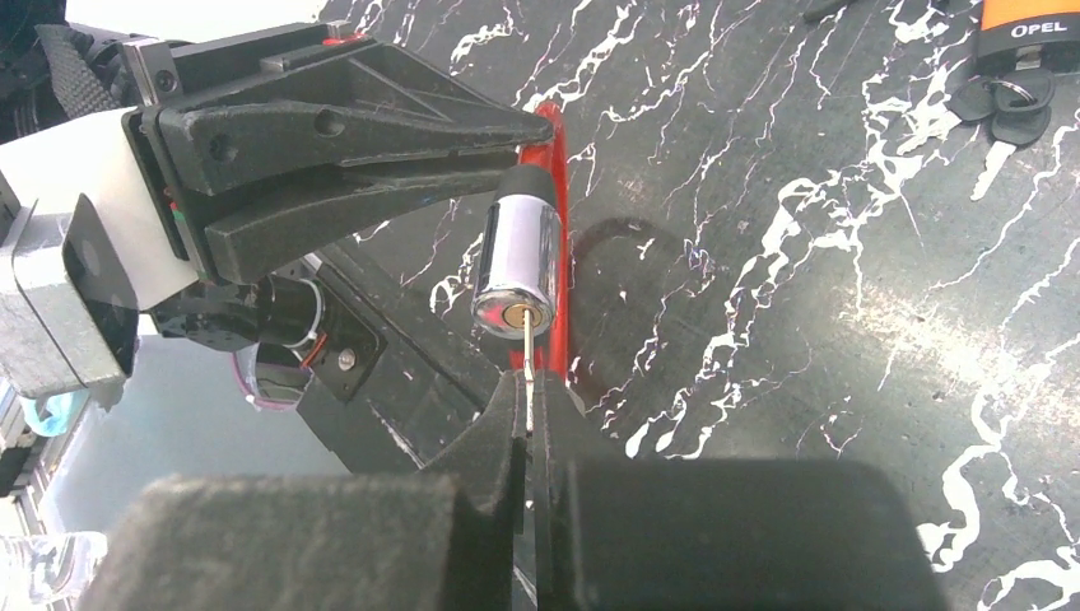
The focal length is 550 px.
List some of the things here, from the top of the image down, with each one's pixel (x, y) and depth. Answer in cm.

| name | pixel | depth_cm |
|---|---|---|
| metal key | [1020, 91] | 26.8 |
| metal key | [974, 102] | 28.8 |
| metal key | [1011, 133] | 27.9 |

